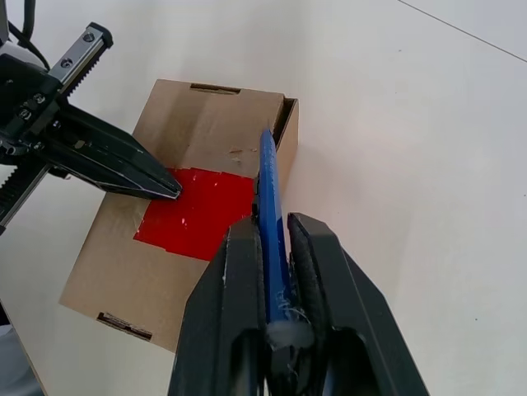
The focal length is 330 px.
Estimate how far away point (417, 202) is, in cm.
21.8
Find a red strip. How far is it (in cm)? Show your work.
Pixel: (189, 226)
Endpoints: (185, 255), (204, 170)
Apparent size = √((204 − 185)² + (255 − 170)²) = 87 px
True size ≈ 4.2 cm
Depth = focal length × true size ÷ apparent size = 330 × 4.2 ÷ 87 = 15.9 cm
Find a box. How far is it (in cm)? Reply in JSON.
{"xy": [127, 284], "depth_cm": 15.0}
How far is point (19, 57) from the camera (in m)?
0.146
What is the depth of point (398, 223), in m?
0.217
